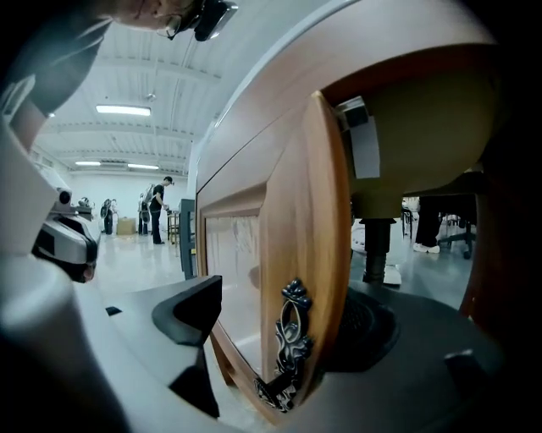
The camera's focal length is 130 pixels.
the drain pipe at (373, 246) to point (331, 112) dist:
7.7 inches.
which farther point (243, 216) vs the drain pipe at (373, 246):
The drain pipe at (373, 246).
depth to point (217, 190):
5.7 inches.
